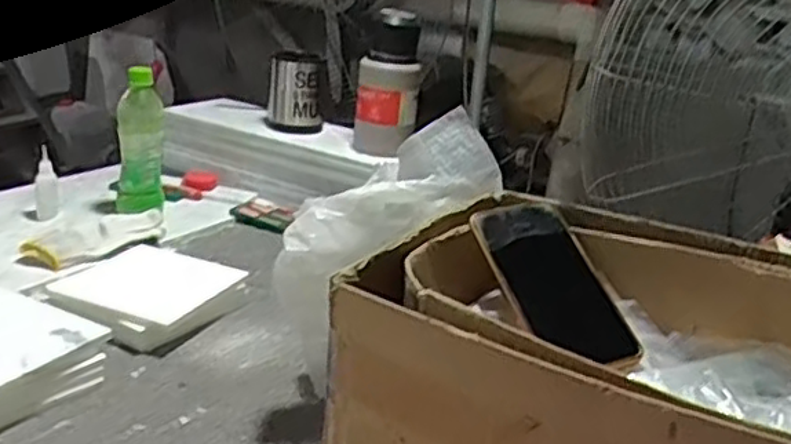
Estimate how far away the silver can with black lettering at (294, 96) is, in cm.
129.1
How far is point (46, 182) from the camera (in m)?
1.096
